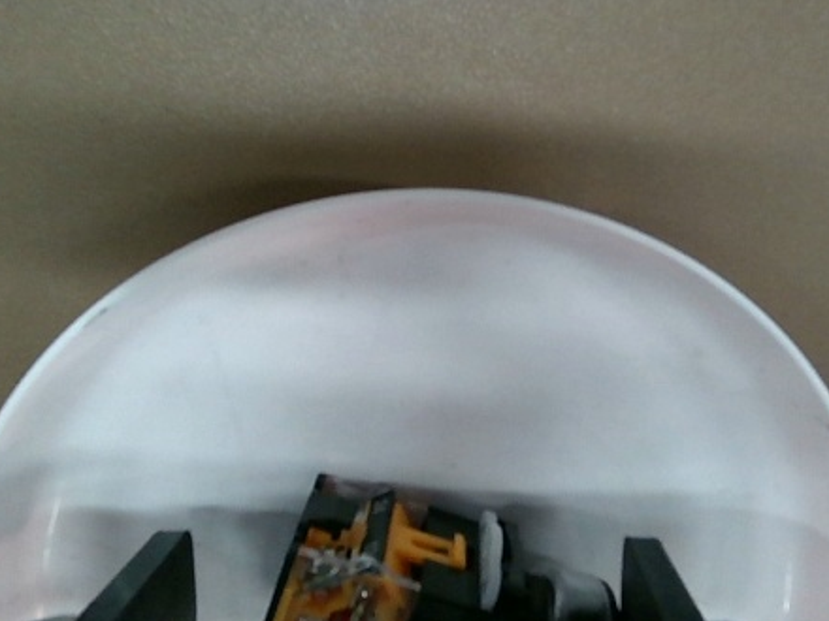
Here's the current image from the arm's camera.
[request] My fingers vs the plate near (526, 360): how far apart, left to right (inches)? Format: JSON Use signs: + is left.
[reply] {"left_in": -0.9}
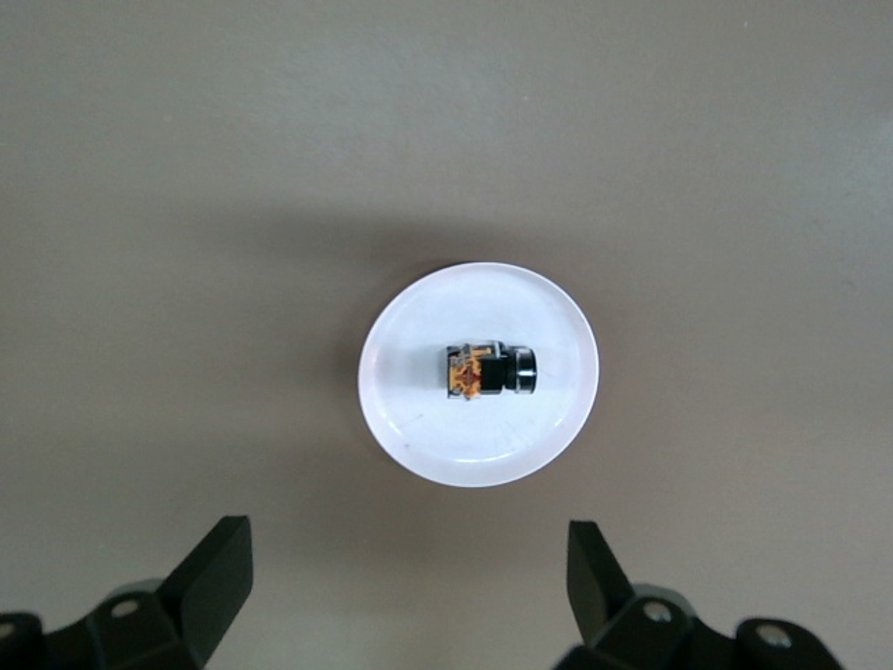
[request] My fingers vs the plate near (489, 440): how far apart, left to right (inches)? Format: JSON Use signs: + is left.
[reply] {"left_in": -1.8}
